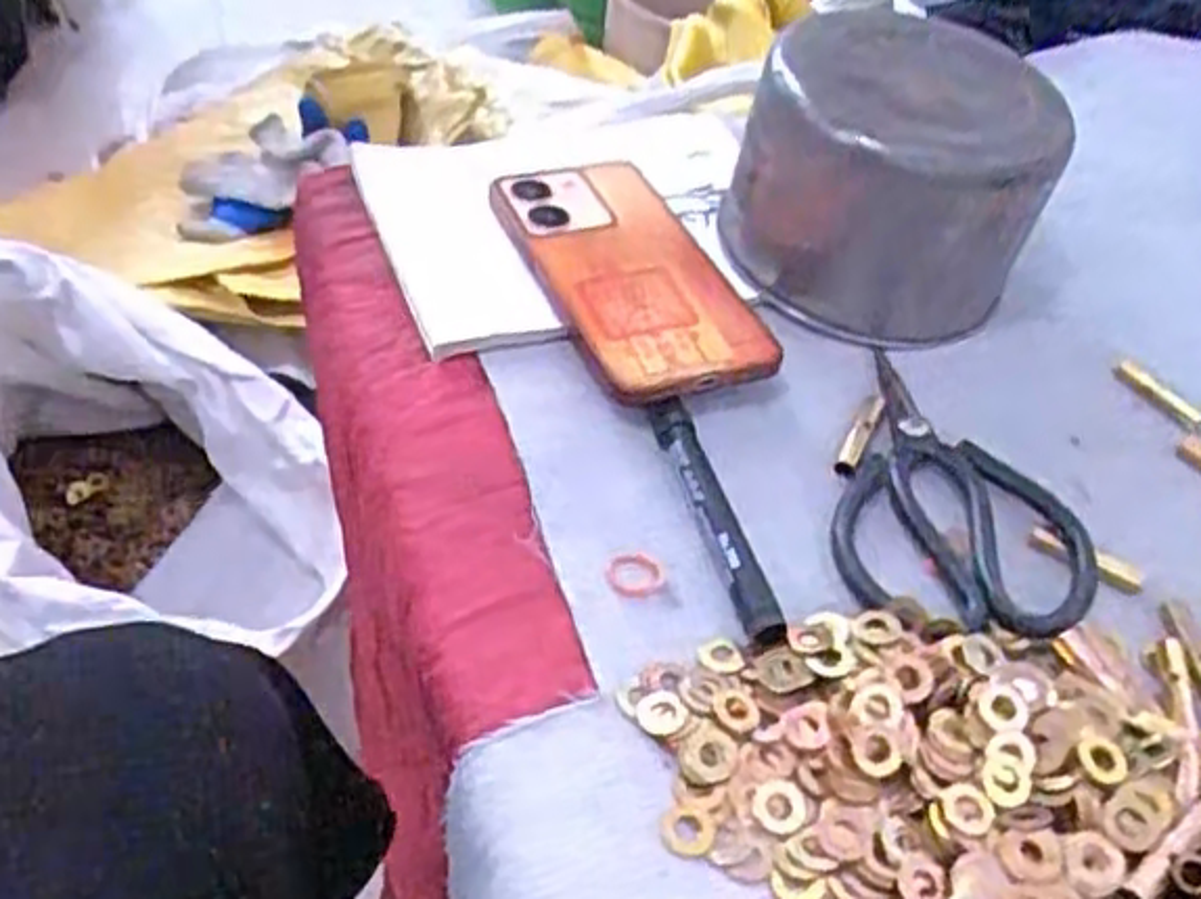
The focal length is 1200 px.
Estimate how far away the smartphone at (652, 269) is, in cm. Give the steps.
Edges: (536, 172), (714, 387)
Real span parallel to the image plane ≈ 12.5 cm
Span in the image = sqrt((714 - 536)^2 + (387 - 172)^2) = 279 px
Depth = focal length * real span / span in the image = 1200 * 12.5 / 279 = 53.8 cm
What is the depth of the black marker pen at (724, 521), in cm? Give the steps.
Edges: (660, 401), (772, 643)
Real span parallel to the image plane ≈ 10.1 cm
Span in the image = sqrt((772 - 660)^2 + (643 - 401)^2) = 267 px
Depth = focal length * real span / span in the image = 1200 * 10.1 / 267 = 45.4 cm
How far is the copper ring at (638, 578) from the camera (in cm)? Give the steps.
Edges: (605, 575), (664, 575)
Real span parallel to the image plane ≈ 2.2 cm
Span in the image = 664 - 605 = 59 px
Depth = focal length * real span / span in the image = 1200 * 2.2 / 59 = 44.7 cm
